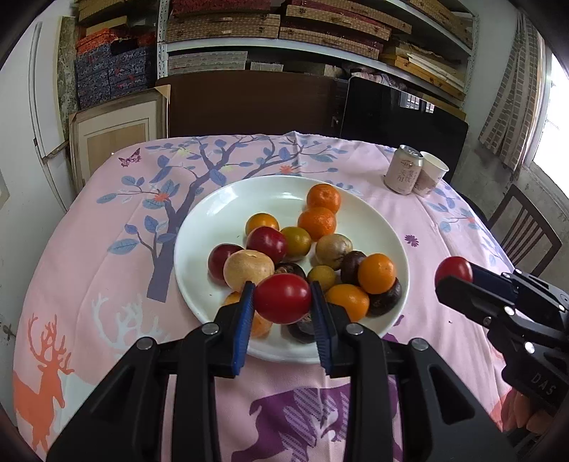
**Question:** How far is the spot at (234, 140) from where the picture was taken? Roughly is fine. Say it as you would aloud.
**Answer:** Four hundred fifty-seven millimetres

**Question:** Along the viewing direction, how far away is the spot at (389, 149)? Roughly is fine. Say it as you would aloud.
**Answer:** Five hundred seventy millimetres

**Question:** How far away does the spot at (396, 117) sit from the point where this was shot? Roughly is fine. Say it as you would aloud.
**Answer:** Nine hundred twenty-five millimetres

